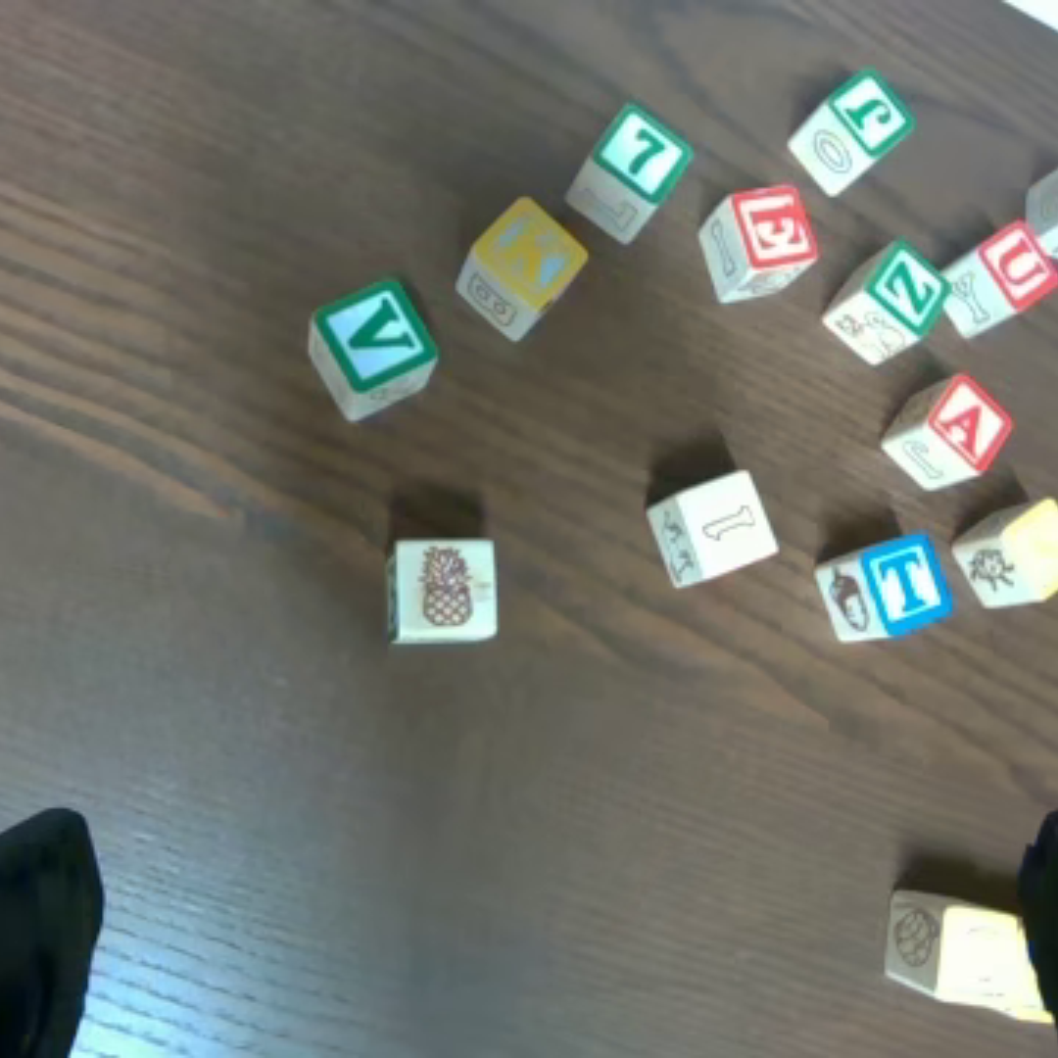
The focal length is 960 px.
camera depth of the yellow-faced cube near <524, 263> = 31.7 centimetres.
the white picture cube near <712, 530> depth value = 31.8 centimetres.
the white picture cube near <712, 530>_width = 3.7 centimetres.
